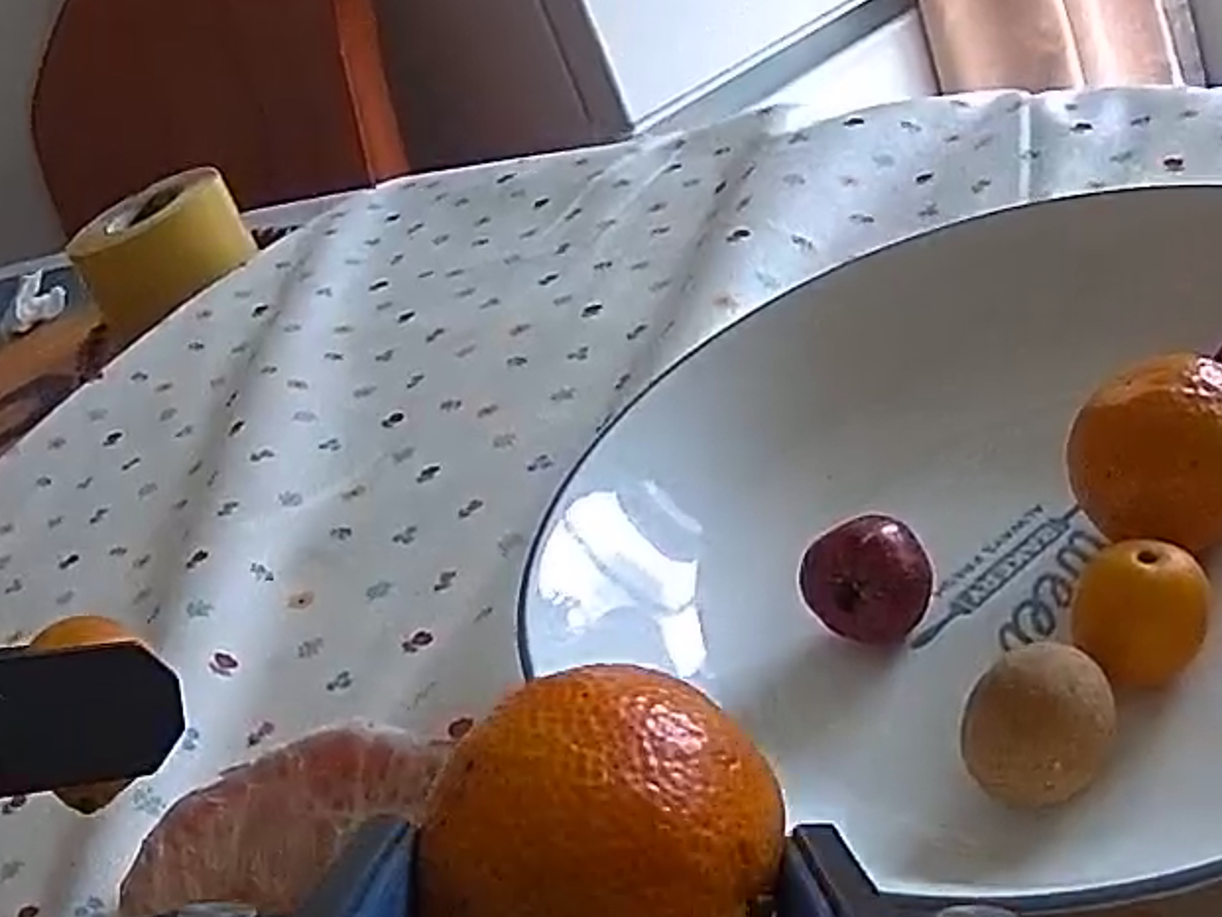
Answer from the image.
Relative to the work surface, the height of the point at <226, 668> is 0.0 cm.
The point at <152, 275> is 2.4 cm above the work surface.
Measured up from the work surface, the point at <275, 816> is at 1.5 cm.
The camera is 18.9 cm above the work surface.
